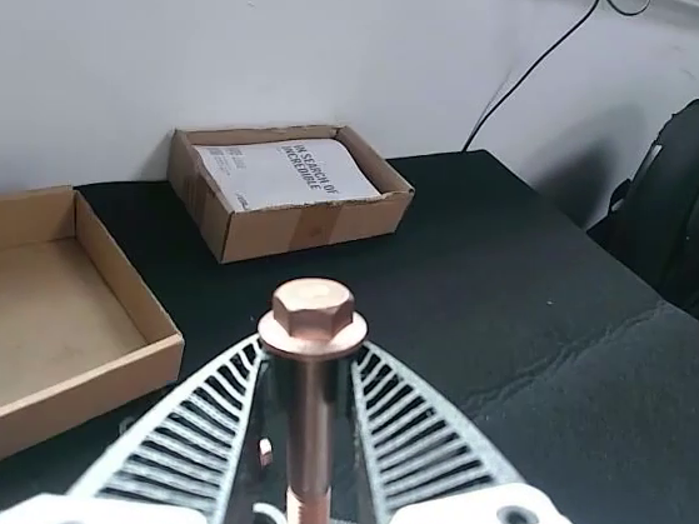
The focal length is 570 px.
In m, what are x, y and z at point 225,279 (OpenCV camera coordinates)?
(-0.090, 0.013, 0.415)

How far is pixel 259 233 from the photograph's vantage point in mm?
425

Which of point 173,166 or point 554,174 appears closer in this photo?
point 173,166

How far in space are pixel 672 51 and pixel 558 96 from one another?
0.765ft

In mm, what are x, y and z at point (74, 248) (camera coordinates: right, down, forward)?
(-181, -9, 376)

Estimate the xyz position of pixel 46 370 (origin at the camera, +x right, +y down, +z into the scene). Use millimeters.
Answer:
(-163, 59, 310)

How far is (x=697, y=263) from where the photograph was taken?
809mm

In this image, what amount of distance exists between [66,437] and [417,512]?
0.272 meters

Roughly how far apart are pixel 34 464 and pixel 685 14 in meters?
0.904

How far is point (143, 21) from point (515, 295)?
0.380 metres

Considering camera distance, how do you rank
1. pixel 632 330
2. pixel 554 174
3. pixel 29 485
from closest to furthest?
pixel 29 485 < pixel 632 330 < pixel 554 174

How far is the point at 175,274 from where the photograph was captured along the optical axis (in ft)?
1.323

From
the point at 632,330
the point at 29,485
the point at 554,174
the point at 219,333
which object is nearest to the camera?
the point at 29,485

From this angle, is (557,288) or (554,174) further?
(554,174)

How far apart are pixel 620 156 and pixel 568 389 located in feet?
2.116

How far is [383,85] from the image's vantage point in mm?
556

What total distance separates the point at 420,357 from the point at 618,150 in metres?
0.697

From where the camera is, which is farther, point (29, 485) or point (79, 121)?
point (79, 121)

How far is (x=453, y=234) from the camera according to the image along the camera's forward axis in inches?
22.42

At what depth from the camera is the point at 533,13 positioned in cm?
61.0

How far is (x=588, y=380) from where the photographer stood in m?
0.467

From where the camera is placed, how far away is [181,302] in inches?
15.22

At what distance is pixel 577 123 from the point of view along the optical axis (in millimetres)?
813
